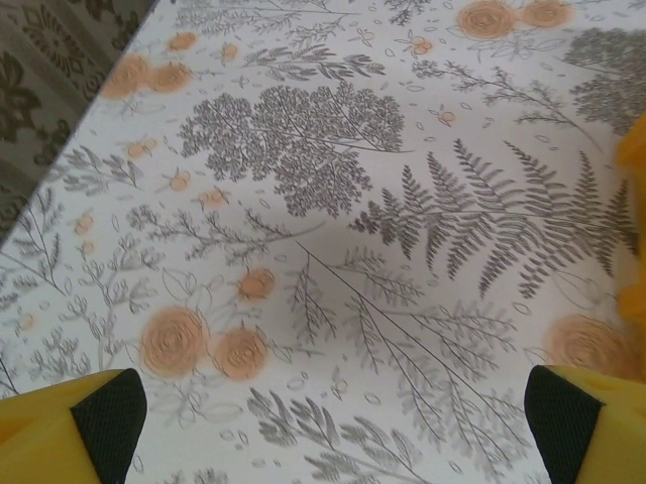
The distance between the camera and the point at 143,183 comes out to 0.266 m.
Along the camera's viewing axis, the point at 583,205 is 0.221 m out.
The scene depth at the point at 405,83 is 0.271 m.
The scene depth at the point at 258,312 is 0.221 m.
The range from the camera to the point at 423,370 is 0.198 m.
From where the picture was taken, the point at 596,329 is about 0.195 m away.
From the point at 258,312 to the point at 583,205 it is 0.193 m.
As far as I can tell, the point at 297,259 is 0.230 m from the camera.
